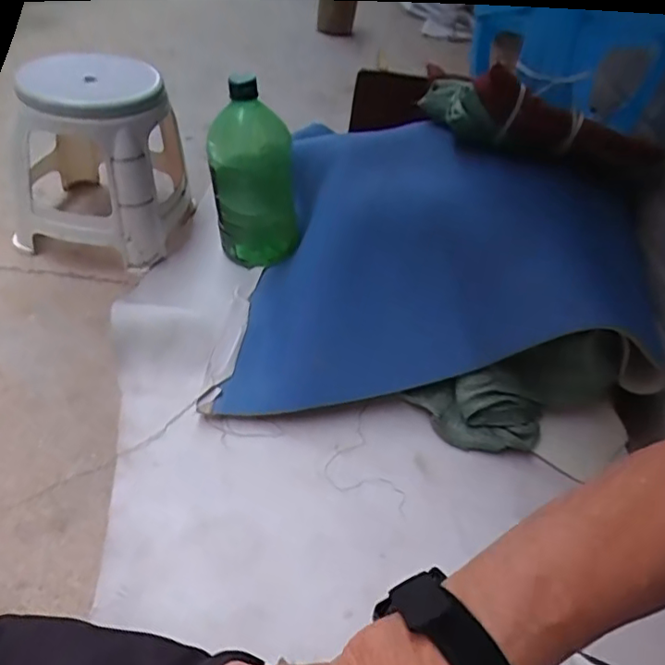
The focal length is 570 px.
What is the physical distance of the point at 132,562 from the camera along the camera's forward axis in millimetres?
685

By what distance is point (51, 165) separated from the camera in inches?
51.32

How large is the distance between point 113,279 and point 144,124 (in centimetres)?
30.0

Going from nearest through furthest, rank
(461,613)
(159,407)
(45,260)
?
(461,613)
(159,407)
(45,260)

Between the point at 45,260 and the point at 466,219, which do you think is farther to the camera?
the point at 45,260

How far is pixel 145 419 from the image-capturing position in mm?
861

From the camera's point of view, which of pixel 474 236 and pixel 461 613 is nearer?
pixel 461 613

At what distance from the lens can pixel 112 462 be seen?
79.7 centimetres

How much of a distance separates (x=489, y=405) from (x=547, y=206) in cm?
30.5

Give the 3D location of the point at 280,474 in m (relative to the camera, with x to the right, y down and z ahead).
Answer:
(-0.074, 0.202, 0.814)

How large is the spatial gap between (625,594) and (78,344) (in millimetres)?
926

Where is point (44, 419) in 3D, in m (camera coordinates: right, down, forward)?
(-0.434, 0.131, 0.860)

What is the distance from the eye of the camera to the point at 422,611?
0.794ft

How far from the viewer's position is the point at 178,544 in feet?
2.299

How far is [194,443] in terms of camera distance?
32.57 inches

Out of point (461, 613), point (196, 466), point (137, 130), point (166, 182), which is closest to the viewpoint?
point (461, 613)

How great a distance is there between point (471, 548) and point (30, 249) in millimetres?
983

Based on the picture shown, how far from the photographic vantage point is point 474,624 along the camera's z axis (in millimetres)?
239

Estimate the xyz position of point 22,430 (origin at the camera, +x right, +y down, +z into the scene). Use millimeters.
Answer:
(-456, 144, 837)

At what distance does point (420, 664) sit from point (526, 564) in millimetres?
63

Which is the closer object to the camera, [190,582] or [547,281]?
[190,582]

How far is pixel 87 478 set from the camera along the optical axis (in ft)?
2.540

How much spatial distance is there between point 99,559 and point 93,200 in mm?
918
